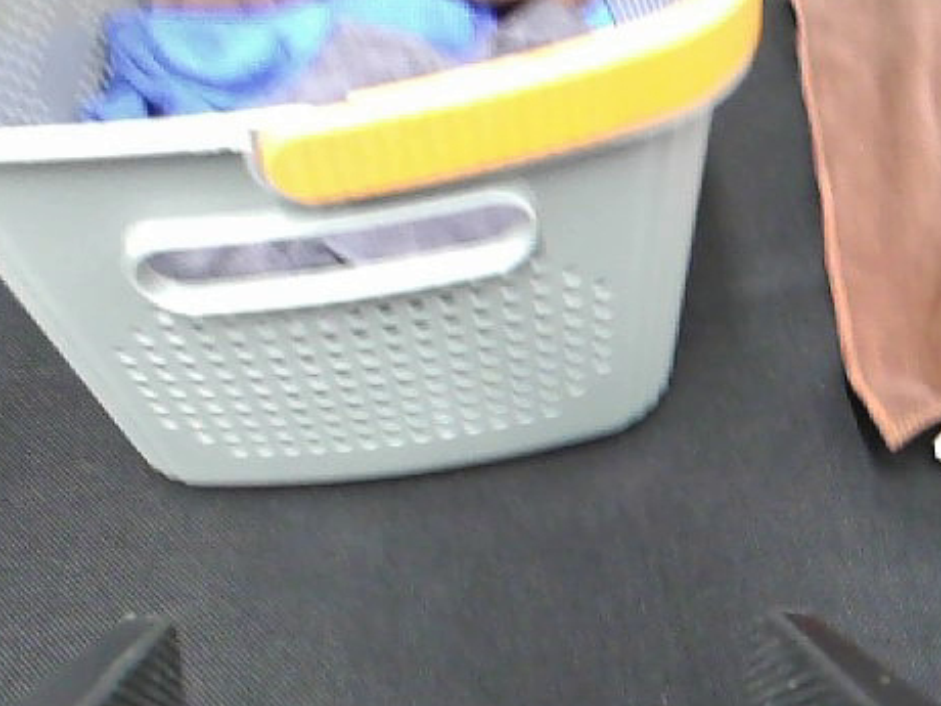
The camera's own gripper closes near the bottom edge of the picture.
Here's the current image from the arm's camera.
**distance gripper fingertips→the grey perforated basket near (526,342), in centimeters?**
24.4

